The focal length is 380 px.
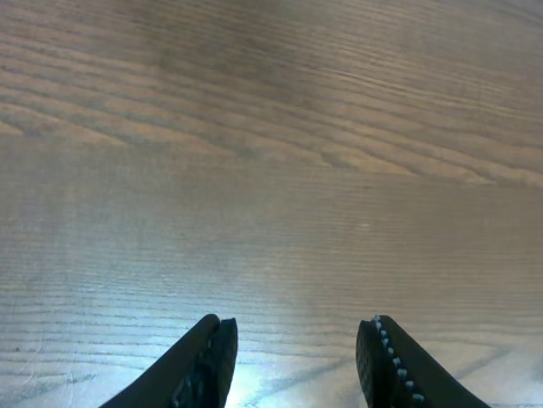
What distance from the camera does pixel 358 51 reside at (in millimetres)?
363

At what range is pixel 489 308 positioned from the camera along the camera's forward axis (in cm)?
39.2

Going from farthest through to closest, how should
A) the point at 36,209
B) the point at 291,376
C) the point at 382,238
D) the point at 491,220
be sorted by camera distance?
the point at 491,220
the point at 382,238
the point at 291,376
the point at 36,209

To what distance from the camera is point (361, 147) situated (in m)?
0.361

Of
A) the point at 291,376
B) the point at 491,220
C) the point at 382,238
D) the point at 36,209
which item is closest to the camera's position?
the point at 36,209

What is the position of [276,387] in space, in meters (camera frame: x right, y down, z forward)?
(0.005, 0.164, 0.336)

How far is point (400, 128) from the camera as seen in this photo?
37.1 cm

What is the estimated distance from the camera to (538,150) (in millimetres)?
413

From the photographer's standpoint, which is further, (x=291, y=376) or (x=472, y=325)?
(x=472, y=325)

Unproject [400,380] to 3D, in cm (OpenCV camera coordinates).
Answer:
(2.4, 3.3, 6.8)

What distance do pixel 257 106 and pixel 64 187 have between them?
0.556ft

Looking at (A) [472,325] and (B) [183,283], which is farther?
(A) [472,325]

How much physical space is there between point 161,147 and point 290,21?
16.6cm

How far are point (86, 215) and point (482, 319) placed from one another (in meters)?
0.399

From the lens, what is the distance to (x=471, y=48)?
0.395 m

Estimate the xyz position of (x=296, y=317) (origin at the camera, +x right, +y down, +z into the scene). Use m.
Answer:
(0.024, 0.103, 0.342)

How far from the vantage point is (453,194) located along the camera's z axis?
1.260 ft

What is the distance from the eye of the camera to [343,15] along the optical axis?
0.360 m

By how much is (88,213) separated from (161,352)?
127 millimetres

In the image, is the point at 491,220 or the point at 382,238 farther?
the point at 491,220

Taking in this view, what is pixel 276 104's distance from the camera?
1.123 ft

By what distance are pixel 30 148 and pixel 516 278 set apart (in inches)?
19.15

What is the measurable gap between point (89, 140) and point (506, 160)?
418 mm
